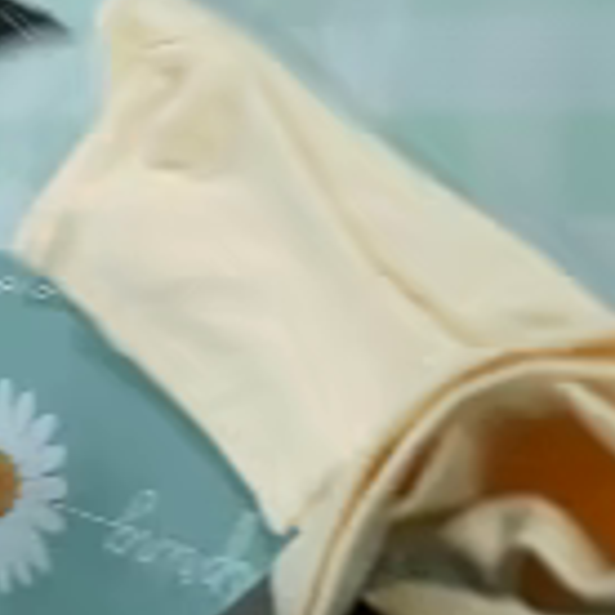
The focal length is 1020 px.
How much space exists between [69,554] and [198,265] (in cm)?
18.2

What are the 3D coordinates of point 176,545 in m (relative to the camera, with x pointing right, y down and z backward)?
(-0.065, 0.118, -0.496)

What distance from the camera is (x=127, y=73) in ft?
1.723

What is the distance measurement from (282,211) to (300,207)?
0.010 m

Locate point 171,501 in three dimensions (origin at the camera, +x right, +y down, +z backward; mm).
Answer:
(-67, 96, -499)

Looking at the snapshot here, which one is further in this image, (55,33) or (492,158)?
(55,33)

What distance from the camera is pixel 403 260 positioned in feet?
1.378

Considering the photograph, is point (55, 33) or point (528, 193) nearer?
point (528, 193)

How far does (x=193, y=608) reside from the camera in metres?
0.486

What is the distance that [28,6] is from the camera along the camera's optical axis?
1.963 feet

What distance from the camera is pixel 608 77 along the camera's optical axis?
1.317 feet

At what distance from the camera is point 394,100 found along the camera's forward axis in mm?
454

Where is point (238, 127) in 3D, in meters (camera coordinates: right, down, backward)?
(-0.032, -0.083, -0.479)

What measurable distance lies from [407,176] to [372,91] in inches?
1.91

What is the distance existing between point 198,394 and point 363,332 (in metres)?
0.099

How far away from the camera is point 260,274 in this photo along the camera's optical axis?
1.507 feet

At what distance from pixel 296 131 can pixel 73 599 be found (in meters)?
0.273

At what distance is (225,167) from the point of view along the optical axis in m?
0.483

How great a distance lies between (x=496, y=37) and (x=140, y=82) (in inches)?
7.21

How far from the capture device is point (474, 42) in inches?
17.10
